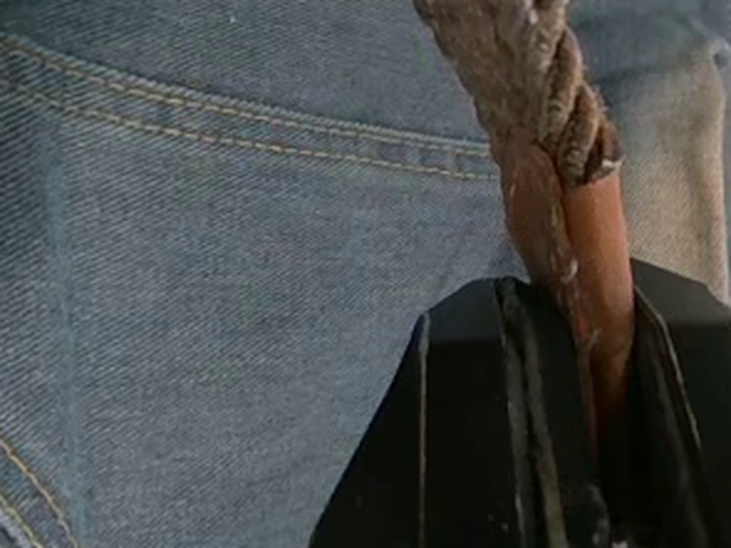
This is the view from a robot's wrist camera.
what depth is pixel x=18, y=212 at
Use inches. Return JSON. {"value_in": 6.9}
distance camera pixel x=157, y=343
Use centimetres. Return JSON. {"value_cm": 19.8}
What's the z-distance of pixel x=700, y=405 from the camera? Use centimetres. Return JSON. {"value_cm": 6.6}
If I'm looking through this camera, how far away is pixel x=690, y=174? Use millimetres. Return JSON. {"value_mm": 281}
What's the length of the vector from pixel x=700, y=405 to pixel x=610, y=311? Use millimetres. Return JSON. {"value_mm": 11}
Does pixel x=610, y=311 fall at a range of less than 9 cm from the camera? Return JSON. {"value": true}
